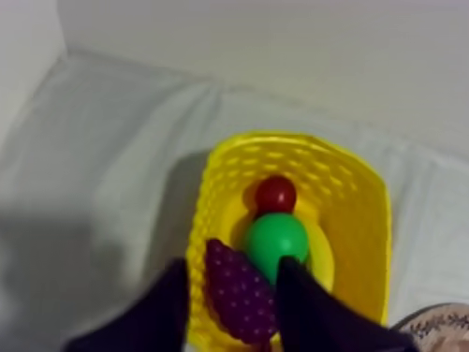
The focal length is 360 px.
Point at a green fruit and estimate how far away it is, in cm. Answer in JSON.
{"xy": [278, 242], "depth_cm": 38.0}
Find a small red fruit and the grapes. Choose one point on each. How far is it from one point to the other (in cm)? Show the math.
Small red fruit: pixel (276, 194), depth: about 42.3 cm
Grapes: pixel (239, 293), depth: about 31.9 cm
Offset in the image plane: about 9.9 cm
Depth offset = 42.3 - 31.9 = 10.4 cm
Distance = sqrt(offset in the image plane^2 + depth offset^2) = sqrt(9.9^2 + 10.4^2) = 14.4 cm
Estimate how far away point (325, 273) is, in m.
0.408
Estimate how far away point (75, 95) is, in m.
0.518
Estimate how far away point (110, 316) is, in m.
0.385
